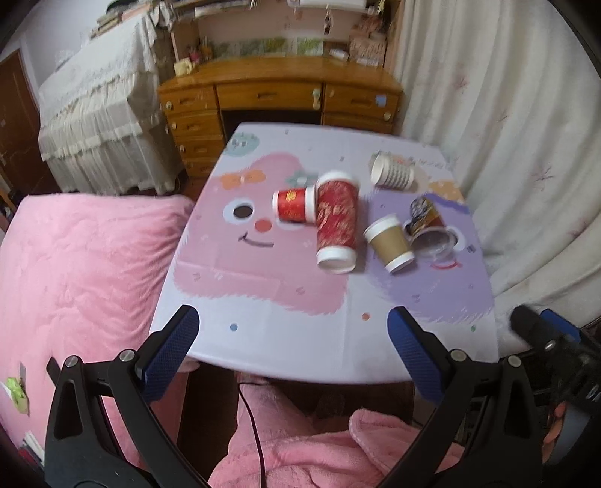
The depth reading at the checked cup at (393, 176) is 47 cm.
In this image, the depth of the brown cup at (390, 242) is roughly 36 cm.
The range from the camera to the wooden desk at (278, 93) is 89 cm.
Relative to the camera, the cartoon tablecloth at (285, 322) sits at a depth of 35 cm.
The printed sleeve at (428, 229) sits 35 cm from the camera.
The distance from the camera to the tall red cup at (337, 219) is 37 cm.
